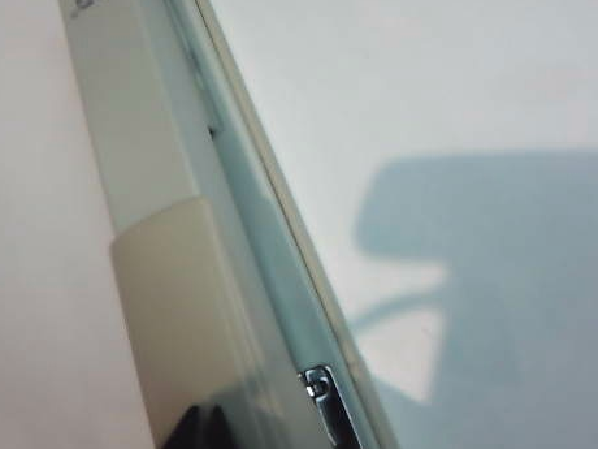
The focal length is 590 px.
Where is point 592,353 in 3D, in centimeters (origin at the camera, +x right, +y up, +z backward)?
(6.4, -2.8, -13.5)

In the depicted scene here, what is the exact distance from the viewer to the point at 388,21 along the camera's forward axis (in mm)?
157

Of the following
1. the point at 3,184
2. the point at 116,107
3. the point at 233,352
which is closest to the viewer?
the point at 233,352

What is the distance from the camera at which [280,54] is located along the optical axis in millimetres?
166

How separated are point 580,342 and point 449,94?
6.5cm

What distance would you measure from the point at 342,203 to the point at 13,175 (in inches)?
4.45

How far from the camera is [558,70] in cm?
14.3

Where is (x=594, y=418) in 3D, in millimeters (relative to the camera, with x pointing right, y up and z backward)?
(63, -41, -134)

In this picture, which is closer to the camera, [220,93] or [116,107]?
[116,107]

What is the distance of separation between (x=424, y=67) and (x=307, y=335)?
7.4 centimetres

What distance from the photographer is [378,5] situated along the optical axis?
158 mm

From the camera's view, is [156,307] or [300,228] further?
[300,228]

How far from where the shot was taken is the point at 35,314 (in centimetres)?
18.3

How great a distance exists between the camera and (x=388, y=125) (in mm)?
154

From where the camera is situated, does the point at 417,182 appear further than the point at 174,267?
Yes

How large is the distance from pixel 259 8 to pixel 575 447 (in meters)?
0.136

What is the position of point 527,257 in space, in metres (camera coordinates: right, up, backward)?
(0.052, -0.007, -0.141)

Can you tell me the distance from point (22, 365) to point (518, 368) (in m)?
0.142

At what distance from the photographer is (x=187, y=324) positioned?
0.116 meters

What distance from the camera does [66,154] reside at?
0.186 m

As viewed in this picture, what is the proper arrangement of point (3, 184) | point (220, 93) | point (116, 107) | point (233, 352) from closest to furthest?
1. point (233, 352)
2. point (116, 107)
3. point (220, 93)
4. point (3, 184)

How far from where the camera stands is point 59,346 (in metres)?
0.179

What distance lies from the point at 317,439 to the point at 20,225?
0.413ft
